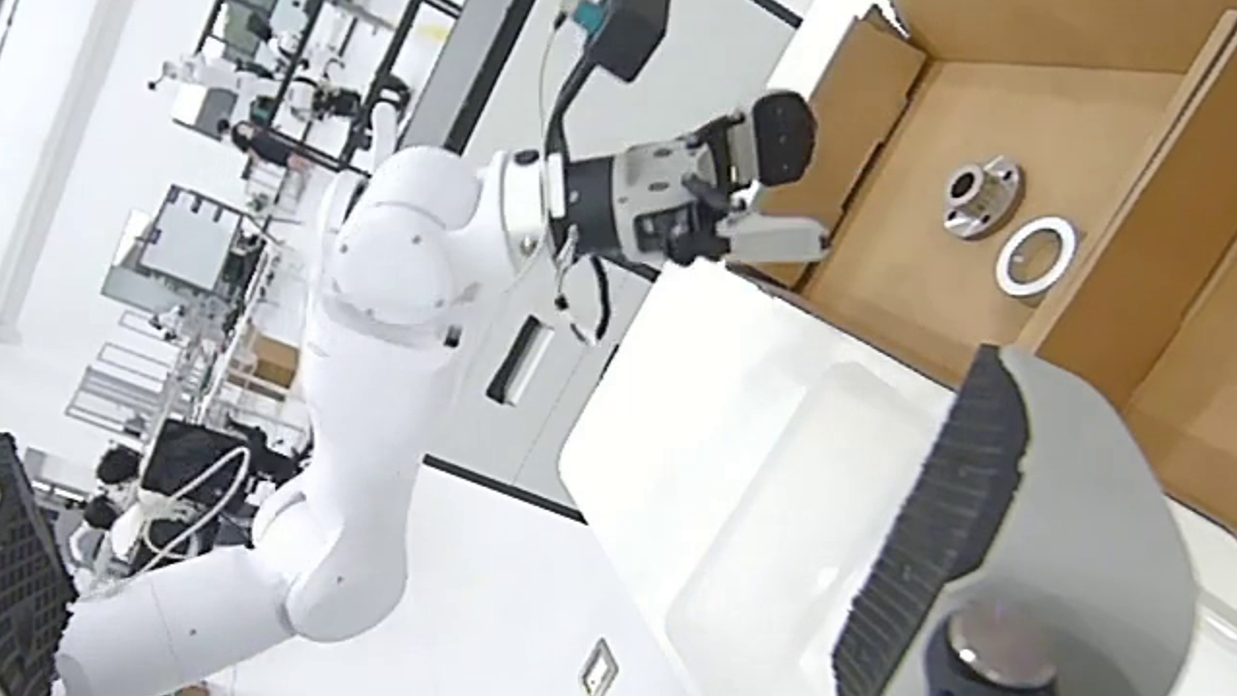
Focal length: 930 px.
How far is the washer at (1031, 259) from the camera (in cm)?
51.9
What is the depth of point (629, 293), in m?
1.274
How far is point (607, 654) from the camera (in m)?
2.553
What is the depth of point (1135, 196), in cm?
41.4
